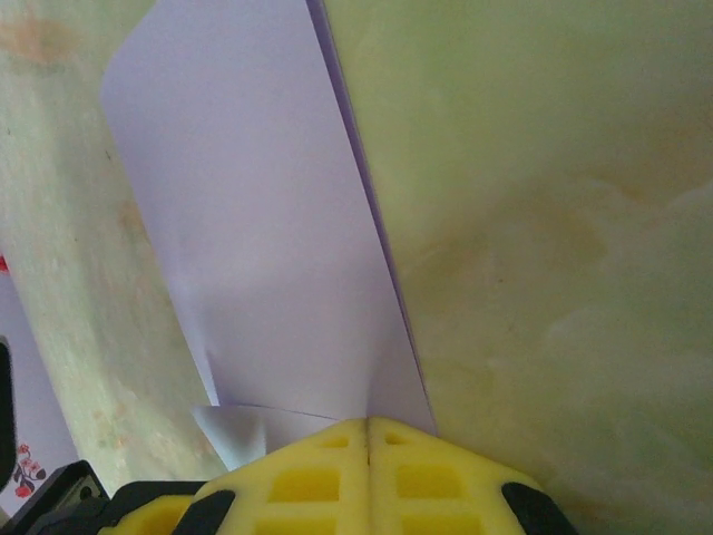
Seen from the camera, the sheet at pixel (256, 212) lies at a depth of 4.0 inches.
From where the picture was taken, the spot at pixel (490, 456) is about 2.9 inches away.
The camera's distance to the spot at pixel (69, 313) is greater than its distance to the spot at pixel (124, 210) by 5.7 inches.
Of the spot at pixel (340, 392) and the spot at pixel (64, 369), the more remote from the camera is the spot at pixel (64, 369).
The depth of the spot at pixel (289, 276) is 3.9 inches.
